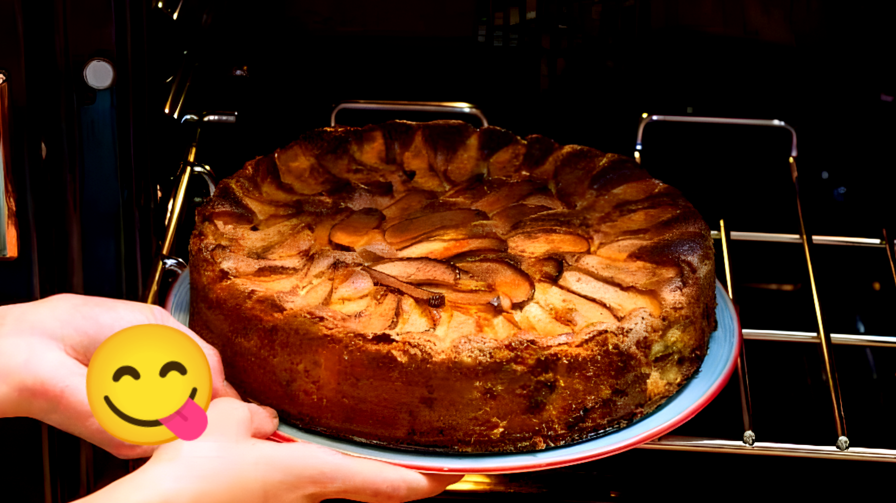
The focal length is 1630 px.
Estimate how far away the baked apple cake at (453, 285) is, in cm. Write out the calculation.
Edge pixels: (189, 285), (714, 285)
True size: about 23.4 cm
Size in pixels = 714 - 189 = 525 px
Distance = focal length * true size / size in pixels = 1630 * 23.4 / 525 = 72.7 cm
